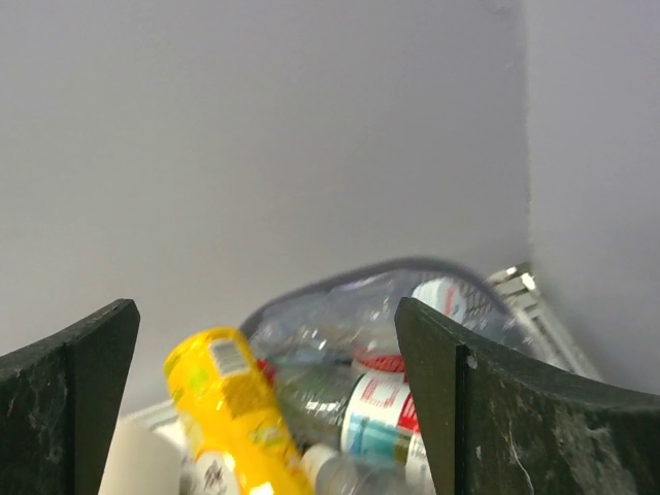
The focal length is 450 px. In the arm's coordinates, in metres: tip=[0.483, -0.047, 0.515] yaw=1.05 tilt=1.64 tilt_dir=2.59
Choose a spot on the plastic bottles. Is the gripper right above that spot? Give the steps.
Plastic bottles: at (382, 403)
Where the gripper would land: (394, 475)
Error right in the image: about 0.002 m
Error up in the image: about 0.044 m
Image right, in the arm's axes = (cos(yaw), sin(yaw)) = (cos(1.05), sin(1.05)) = (0.498, 0.867)
Image up, in the arm's axes = (-sin(yaw), cos(yaw)) = (-0.867, 0.498)
Move = error right * image right + error up * image up = 0.002 * (0.498, 0.867) + 0.044 * (-0.867, 0.498) = (-0.037, 0.024) m
New position = tip + move = (0.483, -0.047) + (-0.037, 0.024) = (0.446, -0.023) m
Distance to move = sqrt((-0.037)^2 + 0.024^2) = 0.044 m
Lined up (within 0.02 m)? 0.044 >= 0.02, so no
